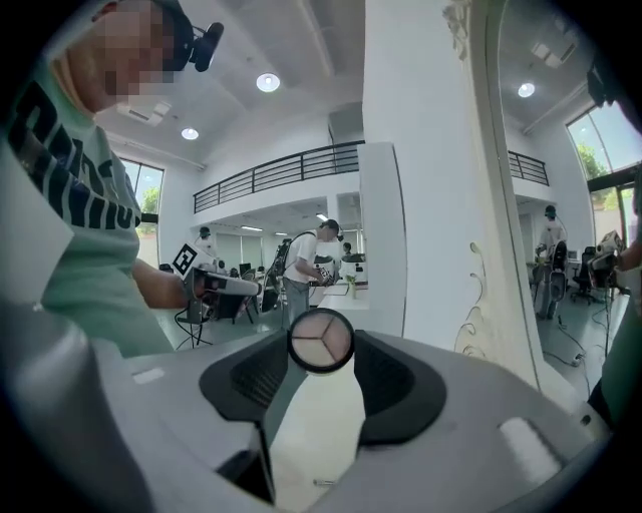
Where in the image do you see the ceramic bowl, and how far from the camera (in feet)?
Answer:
Ceramic bowl not found.
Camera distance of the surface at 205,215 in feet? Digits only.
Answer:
14.1
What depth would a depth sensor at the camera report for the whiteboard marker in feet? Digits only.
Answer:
No whiteboard marker visible.
